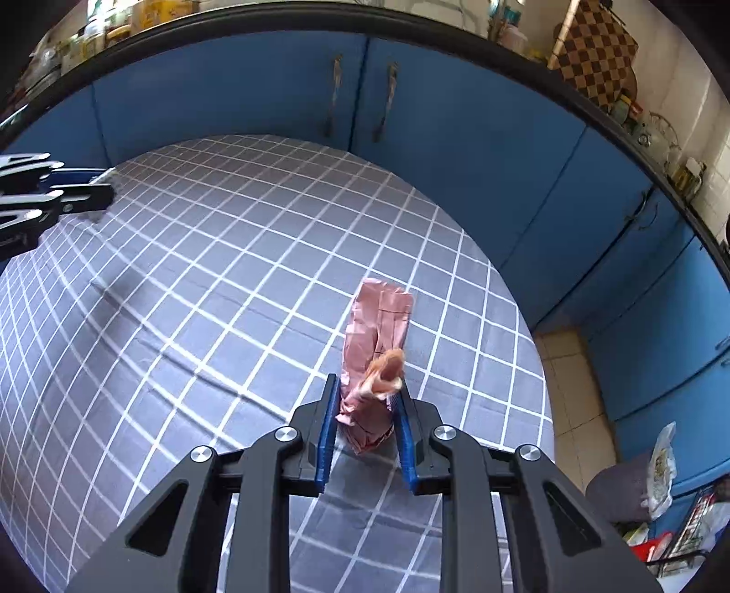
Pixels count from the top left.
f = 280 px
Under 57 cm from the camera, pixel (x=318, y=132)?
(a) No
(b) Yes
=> b
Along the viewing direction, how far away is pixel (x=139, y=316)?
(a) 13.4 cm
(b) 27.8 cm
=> a
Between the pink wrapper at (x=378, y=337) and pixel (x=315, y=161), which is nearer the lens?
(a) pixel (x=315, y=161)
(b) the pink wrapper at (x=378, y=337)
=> b
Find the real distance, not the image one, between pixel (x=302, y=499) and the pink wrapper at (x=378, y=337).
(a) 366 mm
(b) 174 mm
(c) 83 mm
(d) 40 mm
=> c
